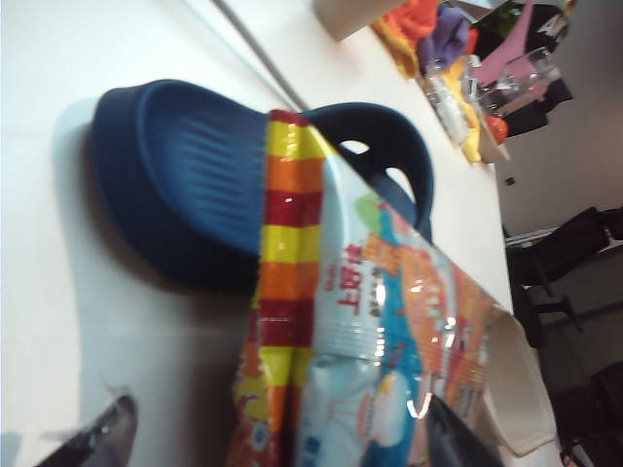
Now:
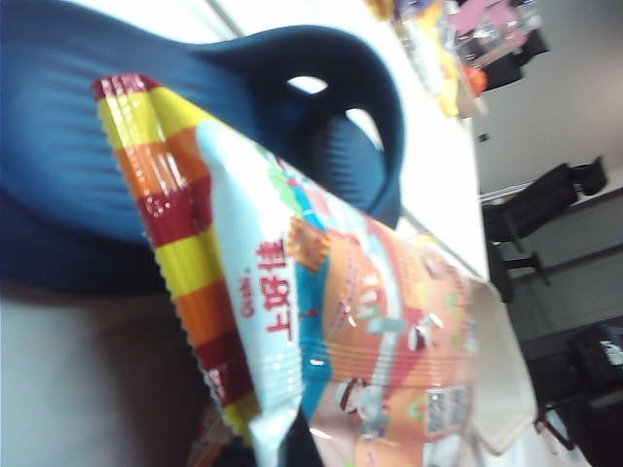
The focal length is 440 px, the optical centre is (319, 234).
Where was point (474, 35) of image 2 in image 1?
[496, 87]
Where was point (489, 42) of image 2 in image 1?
[511, 93]
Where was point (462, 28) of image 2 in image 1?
[485, 80]
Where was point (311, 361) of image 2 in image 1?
[370, 338]
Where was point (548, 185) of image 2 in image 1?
[577, 229]
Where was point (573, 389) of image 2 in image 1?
[600, 425]
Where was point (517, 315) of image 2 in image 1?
[549, 363]
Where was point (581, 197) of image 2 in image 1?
[612, 242]
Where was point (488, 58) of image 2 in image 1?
[510, 107]
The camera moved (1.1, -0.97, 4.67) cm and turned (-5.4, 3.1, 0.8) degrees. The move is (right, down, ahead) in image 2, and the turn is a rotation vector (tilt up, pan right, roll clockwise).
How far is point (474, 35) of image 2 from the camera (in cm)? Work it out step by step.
Match in image 1: (496, 87)
Lens distortion: small
With the camera's turn undone = (496, 87) rotated by (5.4, -3.1, -0.8) degrees = (472, 40)
Shift in y = 40 − 35 = 5 px, too small to triangulate
Estimated depth ≈ 117.0 cm
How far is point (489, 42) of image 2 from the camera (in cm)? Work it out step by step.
Match in image 1: (511, 93)
Lens distortion: small
With the camera's turn undone = (511, 93) rotated by (5.4, -3.1, -0.8) degrees = (487, 47)
Shift in y = 47 − 42 = 5 px, too small to triangulate
Estimated depth ≈ 126.9 cm
